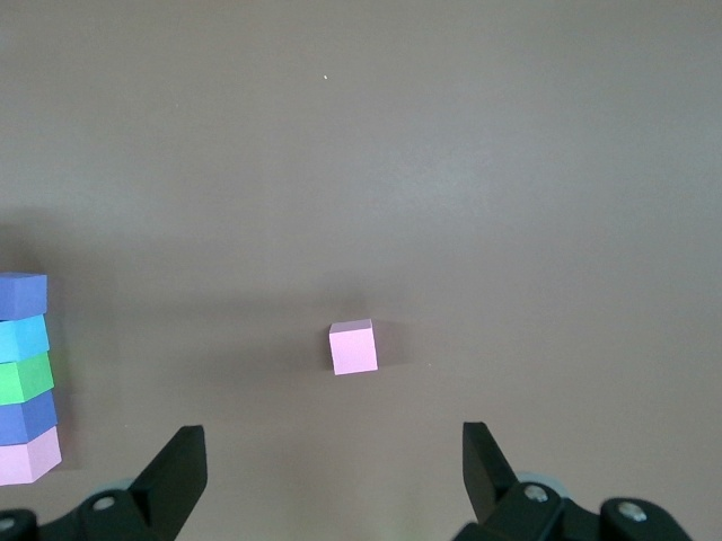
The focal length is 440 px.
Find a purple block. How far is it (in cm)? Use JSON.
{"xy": [24, 292], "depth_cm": 62.2}
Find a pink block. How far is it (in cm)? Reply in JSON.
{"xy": [352, 337], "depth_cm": 60.4}
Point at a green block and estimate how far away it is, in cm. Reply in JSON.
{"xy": [26, 378], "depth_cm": 62.9}
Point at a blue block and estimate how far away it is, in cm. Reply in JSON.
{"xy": [28, 419], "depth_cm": 63.3}
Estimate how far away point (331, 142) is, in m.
0.63
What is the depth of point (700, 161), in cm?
62.3
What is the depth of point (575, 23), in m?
0.61
